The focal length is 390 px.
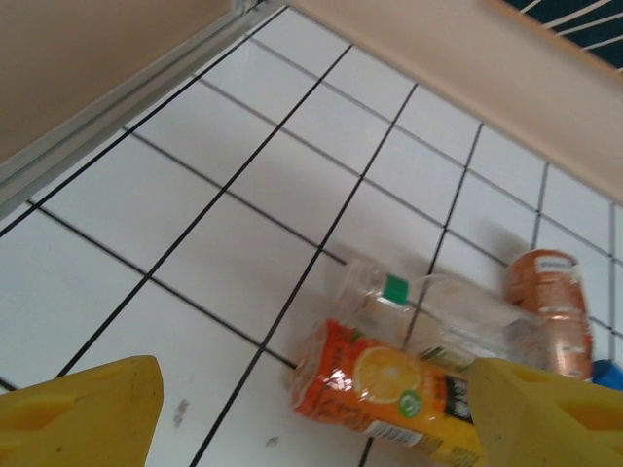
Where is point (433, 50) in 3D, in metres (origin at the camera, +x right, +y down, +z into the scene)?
(0.163, -0.244, 0.502)

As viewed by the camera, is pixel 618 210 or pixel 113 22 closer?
pixel 113 22

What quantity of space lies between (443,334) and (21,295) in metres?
0.30

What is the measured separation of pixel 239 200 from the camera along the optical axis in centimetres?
33.8

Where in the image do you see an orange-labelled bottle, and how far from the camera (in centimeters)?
(389,384), 23.2 centimeters

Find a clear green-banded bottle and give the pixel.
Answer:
(438,306)

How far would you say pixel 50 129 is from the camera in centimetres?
31.5

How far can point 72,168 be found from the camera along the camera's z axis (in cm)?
30.8

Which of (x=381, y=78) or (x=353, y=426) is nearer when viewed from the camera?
(x=353, y=426)

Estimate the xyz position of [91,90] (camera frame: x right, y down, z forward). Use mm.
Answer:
(-197, -131, 346)

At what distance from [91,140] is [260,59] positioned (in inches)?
8.31

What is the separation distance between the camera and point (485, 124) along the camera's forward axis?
50.4cm

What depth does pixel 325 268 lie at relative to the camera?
1.082ft

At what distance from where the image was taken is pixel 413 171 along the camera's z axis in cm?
41.9

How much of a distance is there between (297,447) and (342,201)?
0.21m

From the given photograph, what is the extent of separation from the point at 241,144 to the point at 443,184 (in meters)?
0.22

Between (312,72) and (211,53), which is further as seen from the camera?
(312,72)

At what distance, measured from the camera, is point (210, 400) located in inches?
10.05

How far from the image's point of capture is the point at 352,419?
23.1 cm

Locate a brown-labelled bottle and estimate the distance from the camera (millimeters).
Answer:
(550,303), 313 millimeters
